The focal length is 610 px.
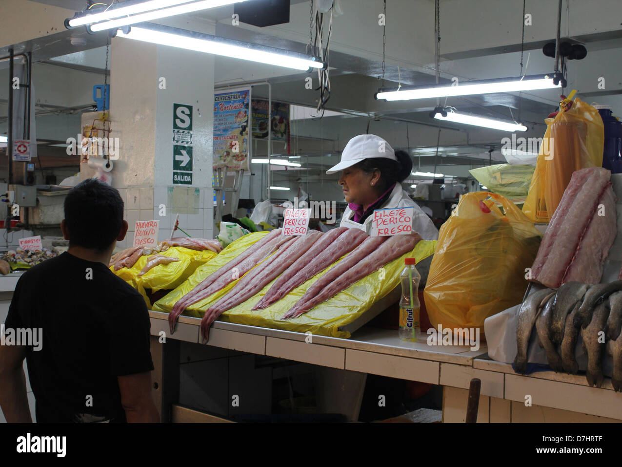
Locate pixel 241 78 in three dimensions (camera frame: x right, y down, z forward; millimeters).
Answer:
(-929, -2077, 8224)

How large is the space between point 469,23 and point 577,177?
20.9 feet

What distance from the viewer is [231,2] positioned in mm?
3034

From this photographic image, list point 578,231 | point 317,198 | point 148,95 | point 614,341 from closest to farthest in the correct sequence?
point 614,341, point 578,231, point 148,95, point 317,198

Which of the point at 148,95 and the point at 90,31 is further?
the point at 148,95

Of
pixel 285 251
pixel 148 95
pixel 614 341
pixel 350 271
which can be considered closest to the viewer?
pixel 614 341

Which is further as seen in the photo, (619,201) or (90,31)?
(90,31)

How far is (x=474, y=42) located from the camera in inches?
315

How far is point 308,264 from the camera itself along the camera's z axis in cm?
295

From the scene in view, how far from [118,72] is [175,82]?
69 centimetres

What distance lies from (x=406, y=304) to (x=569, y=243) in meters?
0.63

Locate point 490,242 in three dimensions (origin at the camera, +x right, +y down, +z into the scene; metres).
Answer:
(0.65, 0.03, 2.23)

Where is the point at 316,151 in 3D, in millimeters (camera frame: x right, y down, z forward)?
(158, -2215, 16532)

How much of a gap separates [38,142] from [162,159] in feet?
35.6

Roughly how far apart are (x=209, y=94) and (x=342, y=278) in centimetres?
386

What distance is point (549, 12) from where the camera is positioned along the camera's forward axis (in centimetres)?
739

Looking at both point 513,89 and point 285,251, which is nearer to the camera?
point 285,251

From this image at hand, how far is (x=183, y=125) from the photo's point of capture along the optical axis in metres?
5.78

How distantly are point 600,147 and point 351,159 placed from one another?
161 cm

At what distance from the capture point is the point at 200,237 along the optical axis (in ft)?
19.4

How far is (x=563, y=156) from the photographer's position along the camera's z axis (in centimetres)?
243

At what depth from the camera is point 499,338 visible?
6.23 feet

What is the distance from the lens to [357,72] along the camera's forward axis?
27.4 ft
